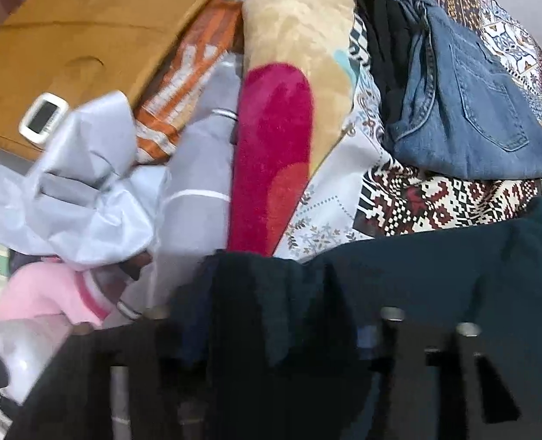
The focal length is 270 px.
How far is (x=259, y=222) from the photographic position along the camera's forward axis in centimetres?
15.6

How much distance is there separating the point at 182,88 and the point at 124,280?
0.19 meters

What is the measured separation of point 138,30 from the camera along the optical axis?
0.619 feet

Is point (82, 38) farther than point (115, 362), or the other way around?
point (82, 38)

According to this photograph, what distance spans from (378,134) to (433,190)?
2.64 inches

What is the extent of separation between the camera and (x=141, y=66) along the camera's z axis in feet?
0.60

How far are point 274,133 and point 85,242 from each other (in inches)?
5.98

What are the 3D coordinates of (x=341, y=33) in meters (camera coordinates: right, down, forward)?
(0.074, -0.194, 0.222)

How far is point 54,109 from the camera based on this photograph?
14.4 cm

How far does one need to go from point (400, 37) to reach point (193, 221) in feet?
0.97

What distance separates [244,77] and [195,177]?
90 mm

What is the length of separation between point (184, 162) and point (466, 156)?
236 mm

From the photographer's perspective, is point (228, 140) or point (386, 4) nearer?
point (228, 140)

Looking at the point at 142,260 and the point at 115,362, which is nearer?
the point at 115,362

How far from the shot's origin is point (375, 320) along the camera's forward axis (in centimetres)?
7.7

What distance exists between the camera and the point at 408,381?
5.1 cm

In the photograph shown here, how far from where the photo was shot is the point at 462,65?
0.701ft

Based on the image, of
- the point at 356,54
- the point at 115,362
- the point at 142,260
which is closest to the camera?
the point at 115,362

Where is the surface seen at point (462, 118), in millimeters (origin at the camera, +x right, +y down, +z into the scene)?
(187, -94, 195)

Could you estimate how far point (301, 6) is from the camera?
20.3cm

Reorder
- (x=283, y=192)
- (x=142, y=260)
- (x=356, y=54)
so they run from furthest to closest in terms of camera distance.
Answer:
(x=356, y=54), (x=142, y=260), (x=283, y=192)

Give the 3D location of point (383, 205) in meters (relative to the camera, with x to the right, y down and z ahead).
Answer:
(0.077, -0.009, 0.171)

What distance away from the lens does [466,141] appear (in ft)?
0.62
